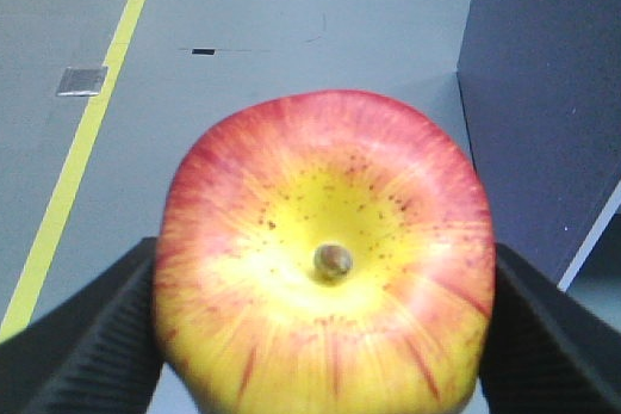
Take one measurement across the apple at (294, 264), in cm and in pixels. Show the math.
Physical size ≈ 6.6 cm
Edge pixels: (156, 264), (494, 264)
Size in the image = 494 - 156 = 338 px
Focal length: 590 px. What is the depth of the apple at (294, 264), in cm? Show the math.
Depth = focal length * physical size / size in the image = 590 * 6.6 / 338 = 11.5 cm
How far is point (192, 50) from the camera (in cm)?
171.2
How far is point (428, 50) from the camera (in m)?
1.69
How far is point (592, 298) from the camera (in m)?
1.18
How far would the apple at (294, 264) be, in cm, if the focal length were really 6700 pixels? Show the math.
Depth = focal length * physical size / size in the image = 6700 * 6.6 / 338 = 130.8 cm
